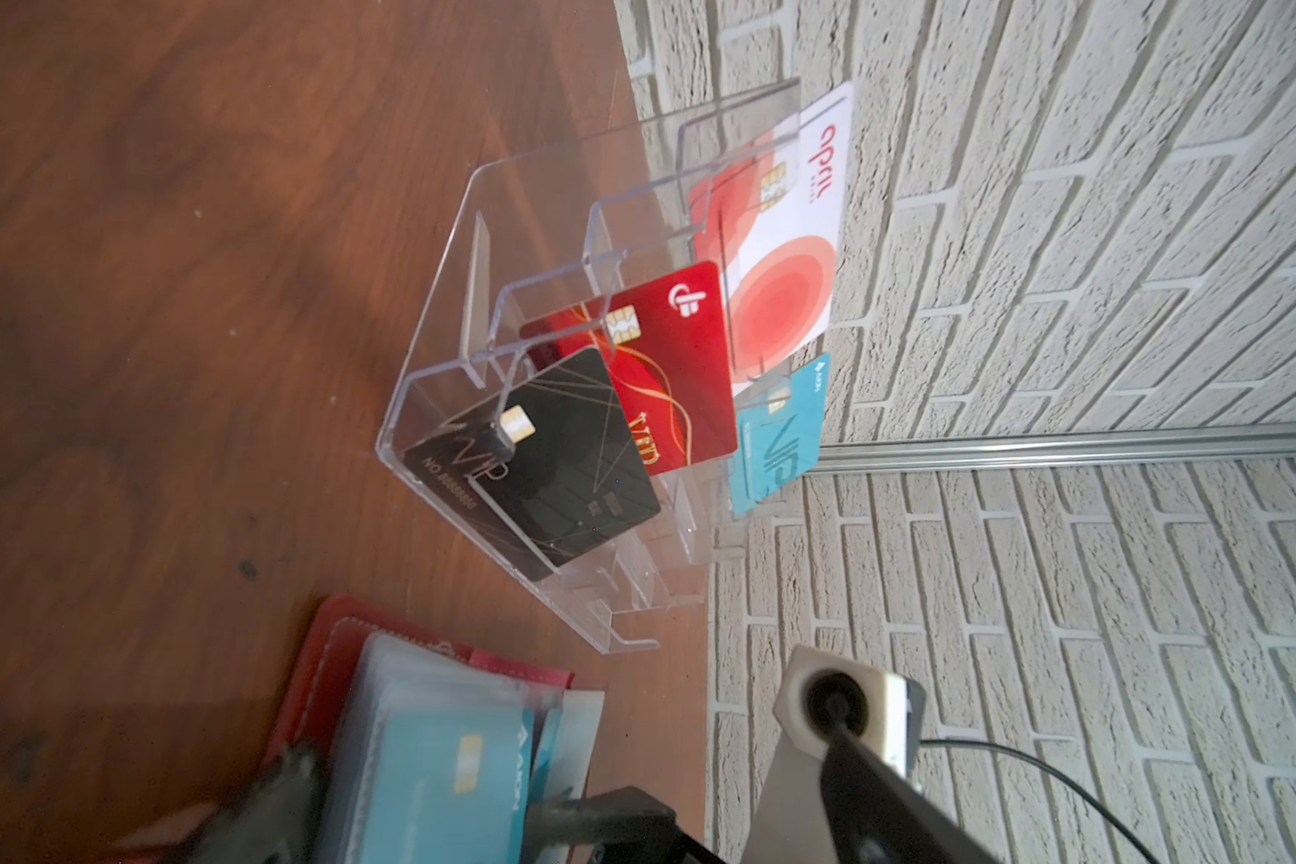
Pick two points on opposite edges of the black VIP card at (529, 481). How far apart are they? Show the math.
Real size ≈ 5.4 cm
Edges: (465, 517), (629, 426)
Size in pixels = √((629 - 465)² + (517 - 426)²) = 188 px
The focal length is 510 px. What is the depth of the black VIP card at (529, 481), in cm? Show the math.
Distance from the camera = focal length · real size / size in pixels = 510 · 5.4 / 188 = 14.6 cm
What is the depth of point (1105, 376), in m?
0.618
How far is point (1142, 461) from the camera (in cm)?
69.7
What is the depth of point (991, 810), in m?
0.598
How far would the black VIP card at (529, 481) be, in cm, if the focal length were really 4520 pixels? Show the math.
Distance from the camera = focal length · real size / size in pixels = 4520 · 5.4 / 188 = 129.8 cm
